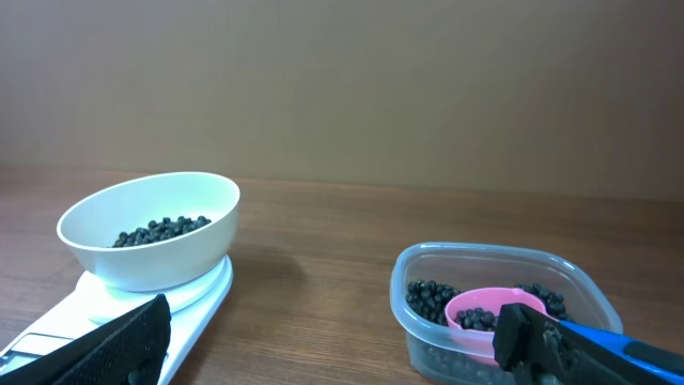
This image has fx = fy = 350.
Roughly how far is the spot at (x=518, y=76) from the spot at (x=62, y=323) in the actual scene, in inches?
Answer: About 25.2 in.
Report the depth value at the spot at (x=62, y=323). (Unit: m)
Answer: About 0.310 m.
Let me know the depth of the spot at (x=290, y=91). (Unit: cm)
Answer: About 59.6 cm.
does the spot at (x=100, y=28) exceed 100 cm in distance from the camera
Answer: No.
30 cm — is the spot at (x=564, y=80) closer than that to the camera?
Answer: No.
